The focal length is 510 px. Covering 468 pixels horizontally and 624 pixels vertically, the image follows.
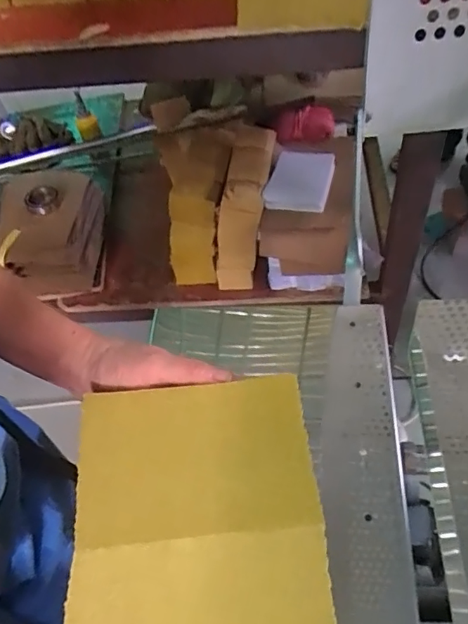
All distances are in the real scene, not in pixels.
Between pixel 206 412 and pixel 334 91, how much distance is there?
0.947 metres

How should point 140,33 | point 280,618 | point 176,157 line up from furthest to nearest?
point 176,157 → point 140,33 → point 280,618

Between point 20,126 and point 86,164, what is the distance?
0.277 m

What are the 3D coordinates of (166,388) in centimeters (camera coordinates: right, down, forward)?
(-5.1, 5.9, 38.6)

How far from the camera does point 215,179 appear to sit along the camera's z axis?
108.2cm

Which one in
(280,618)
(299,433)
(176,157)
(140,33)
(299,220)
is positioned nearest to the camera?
(280,618)

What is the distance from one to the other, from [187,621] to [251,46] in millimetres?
682

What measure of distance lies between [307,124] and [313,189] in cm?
25.0

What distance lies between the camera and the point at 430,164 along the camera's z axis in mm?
883

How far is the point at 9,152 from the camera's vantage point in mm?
1497

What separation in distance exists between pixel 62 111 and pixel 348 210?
0.984m

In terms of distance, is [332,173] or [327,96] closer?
[332,173]

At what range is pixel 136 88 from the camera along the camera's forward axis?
5.335 feet

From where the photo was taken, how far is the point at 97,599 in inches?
11.66

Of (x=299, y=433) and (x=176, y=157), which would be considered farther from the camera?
(x=176, y=157)

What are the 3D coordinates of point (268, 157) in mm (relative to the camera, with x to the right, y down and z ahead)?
(70, -303, 1070)

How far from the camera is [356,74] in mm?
1034

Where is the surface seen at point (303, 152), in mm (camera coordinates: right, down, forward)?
(144, -323, 1096)

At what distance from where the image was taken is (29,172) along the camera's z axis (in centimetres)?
138.1

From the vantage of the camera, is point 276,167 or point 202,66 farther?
point 276,167

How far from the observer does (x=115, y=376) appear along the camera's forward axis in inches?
15.48

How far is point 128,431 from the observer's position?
0.372 meters

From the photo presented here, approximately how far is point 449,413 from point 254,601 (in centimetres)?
79.5
